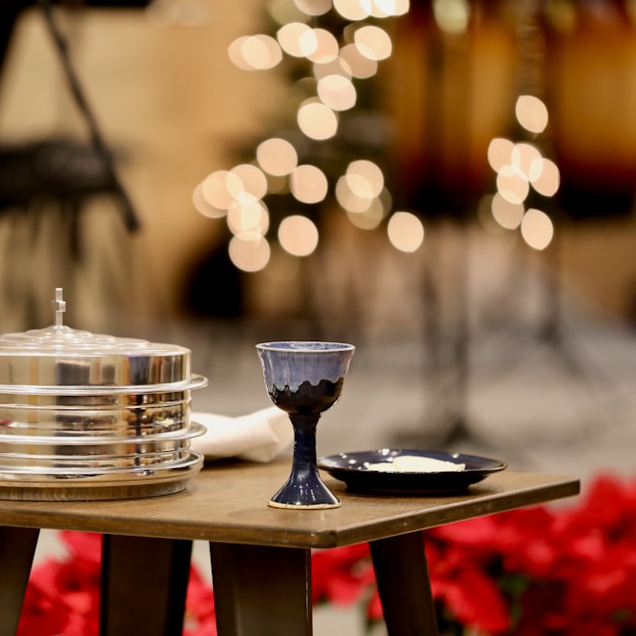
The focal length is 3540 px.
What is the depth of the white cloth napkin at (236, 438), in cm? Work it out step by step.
Opposite edges: (192, 441), (293, 432)
True size ≈ 10.8 cm
Size in pixels = √((293 - 192)² + (441 - 432)²) = 101 px
Distance = focal length × true size / size in pixels = 3540 × 10.8 / 101 = 378.5 cm
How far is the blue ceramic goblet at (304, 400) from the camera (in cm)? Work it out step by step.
Opposite edges: (305, 341), (305, 510)
True size ≈ 16.3 cm
Size in pixels = 510 - 341 = 169 px
Distance = focal length × true size / size in pixels = 3540 × 16.3 / 169 = 341.4 cm
